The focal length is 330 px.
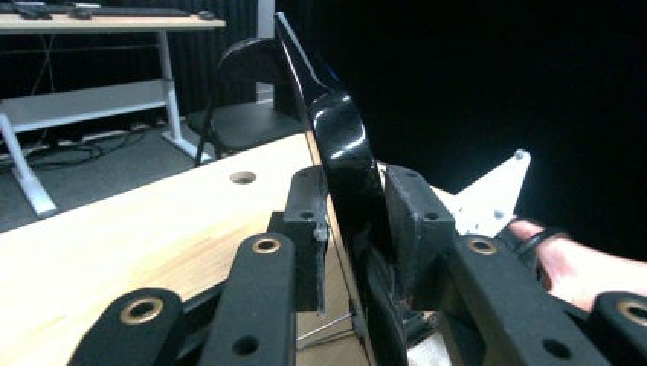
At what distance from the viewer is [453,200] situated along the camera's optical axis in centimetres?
26.3

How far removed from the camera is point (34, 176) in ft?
4.99

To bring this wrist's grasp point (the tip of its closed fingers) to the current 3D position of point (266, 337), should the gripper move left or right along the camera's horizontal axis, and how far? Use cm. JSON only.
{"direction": "left", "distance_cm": 1.9}

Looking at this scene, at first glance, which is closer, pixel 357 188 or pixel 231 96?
pixel 357 188

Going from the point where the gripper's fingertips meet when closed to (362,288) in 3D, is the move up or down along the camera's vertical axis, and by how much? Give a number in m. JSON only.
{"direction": "down", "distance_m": 0.022}

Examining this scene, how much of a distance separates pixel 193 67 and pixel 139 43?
369mm

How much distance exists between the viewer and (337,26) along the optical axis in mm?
1138

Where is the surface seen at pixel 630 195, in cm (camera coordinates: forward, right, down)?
(78.8, 74.1, 3.2)

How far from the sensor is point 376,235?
0.09 meters

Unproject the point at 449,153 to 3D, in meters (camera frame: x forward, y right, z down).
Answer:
(0.999, 0.385, -0.089)

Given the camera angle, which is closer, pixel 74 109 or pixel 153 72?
pixel 74 109

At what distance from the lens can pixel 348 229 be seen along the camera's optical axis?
9.1 cm

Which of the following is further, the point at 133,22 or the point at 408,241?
the point at 133,22

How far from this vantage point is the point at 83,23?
3.812 ft

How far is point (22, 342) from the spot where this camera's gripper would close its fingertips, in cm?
38.5

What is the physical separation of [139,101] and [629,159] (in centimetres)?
203.9

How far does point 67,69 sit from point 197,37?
2.490ft

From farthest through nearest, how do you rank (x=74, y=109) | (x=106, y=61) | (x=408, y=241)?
(x=106, y=61) → (x=74, y=109) → (x=408, y=241)

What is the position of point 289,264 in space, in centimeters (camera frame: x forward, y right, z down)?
(6.6, -0.7, 1.6)

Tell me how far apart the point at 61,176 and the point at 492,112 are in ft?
6.17

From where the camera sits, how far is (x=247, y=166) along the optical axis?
644 mm

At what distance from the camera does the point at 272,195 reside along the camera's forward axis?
1.848 ft

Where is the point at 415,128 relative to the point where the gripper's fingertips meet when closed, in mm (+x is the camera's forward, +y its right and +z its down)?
(933, 285, -177)

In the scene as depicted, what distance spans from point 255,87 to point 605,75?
229.0 centimetres

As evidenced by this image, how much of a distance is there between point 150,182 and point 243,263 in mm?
1765

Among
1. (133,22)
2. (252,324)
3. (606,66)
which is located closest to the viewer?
(252,324)

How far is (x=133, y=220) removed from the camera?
0.48m
